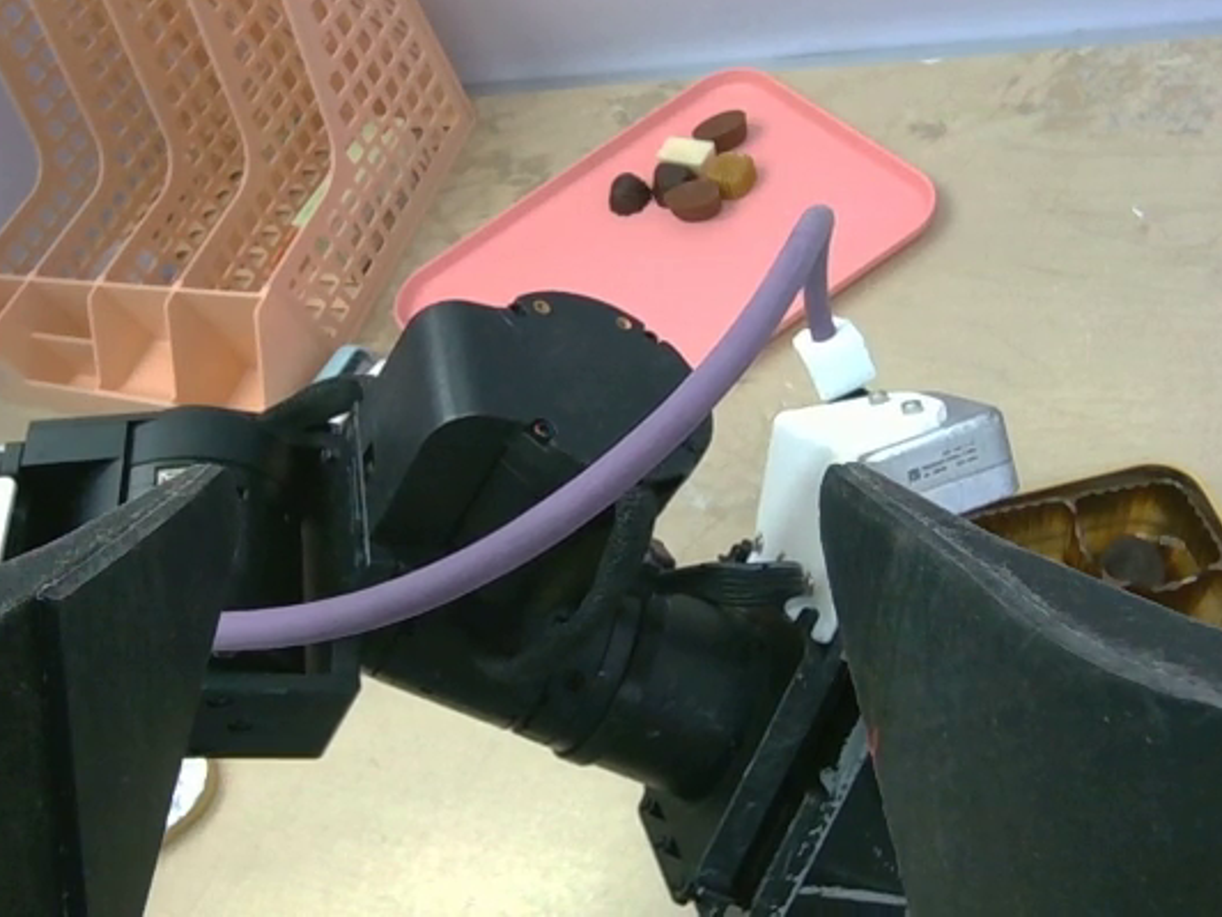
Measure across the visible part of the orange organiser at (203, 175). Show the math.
Actual span ≈ 36.6 cm
Opposite edges: (16, 107), (471, 120)
Apparent span = √((471 - 16)² + (120 - 107)²) = 455 px
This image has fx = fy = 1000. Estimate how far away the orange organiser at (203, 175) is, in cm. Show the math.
Distance = focal length × actual span / apparent span = 1000 × 36.6 / 455 = 80.4 cm
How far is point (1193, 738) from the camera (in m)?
0.065
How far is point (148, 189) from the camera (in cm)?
89.1
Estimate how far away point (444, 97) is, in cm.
76.6
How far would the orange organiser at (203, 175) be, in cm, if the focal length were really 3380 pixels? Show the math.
Distance = focal length × actual span / apparent span = 3380 × 36.6 / 455 = 271.9 cm
